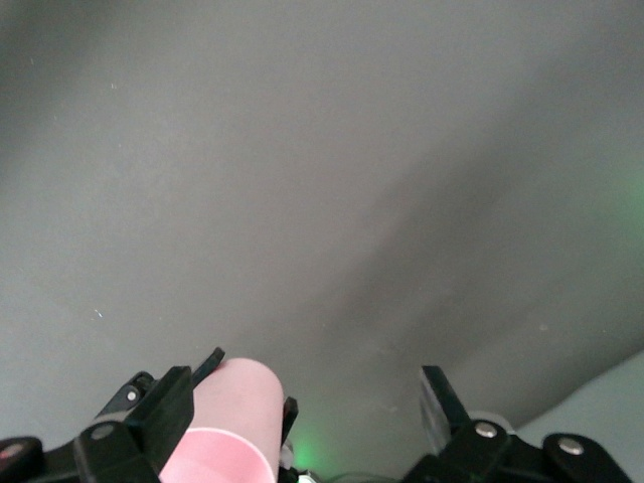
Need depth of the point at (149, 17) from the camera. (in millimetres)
Roughly 504 millimetres from the viewpoint.
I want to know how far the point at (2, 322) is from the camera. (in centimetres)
About 69.9 centimetres.
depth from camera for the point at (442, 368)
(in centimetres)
It's about 72.2 centimetres away.
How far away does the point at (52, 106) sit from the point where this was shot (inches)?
About 21.6 inches.
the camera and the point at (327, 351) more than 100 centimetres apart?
no
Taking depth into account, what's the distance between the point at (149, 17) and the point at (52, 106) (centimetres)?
I'd say 19.2 centimetres.
